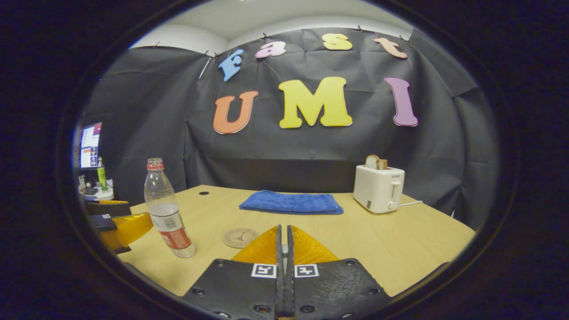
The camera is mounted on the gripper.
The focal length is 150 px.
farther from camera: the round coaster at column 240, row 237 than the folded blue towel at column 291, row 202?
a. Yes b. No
b
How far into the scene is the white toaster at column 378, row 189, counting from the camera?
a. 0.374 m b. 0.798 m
a
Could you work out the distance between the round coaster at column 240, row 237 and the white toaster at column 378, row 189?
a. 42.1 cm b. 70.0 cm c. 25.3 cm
a
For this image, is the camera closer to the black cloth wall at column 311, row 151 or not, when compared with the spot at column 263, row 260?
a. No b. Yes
a
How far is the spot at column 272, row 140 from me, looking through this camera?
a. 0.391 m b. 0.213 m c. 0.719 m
c
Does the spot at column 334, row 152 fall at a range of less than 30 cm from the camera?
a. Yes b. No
b
